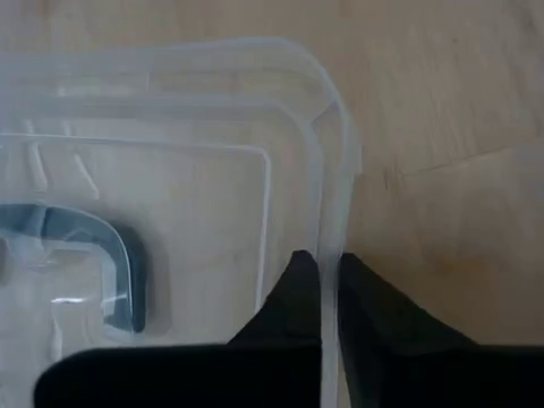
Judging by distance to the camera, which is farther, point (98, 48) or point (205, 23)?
point (98, 48)

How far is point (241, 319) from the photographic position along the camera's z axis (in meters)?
0.12

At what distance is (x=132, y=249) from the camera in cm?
13.1

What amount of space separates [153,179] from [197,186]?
18 mm

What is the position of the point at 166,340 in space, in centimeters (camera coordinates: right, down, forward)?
(-3.6, 4.7, 12.8)

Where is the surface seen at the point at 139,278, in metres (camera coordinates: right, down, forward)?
(-0.045, 0.026, 0.130)

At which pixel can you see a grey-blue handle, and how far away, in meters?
(75, 224), 0.139 meters

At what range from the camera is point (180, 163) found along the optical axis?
125mm

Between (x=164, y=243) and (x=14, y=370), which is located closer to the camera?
(x=164, y=243)

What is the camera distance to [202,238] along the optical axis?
0.12 meters

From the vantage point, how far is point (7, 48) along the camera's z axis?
161 millimetres

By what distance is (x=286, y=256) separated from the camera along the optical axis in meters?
0.11

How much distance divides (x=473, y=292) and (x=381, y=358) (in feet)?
0.13

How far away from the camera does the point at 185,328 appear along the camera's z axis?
0.12 metres

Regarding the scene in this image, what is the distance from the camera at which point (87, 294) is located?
140 millimetres

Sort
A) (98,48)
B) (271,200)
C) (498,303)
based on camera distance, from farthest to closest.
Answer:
(98,48) > (271,200) > (498,303)

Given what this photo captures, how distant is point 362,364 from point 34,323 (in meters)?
0.14

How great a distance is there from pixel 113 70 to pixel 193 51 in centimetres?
3.5
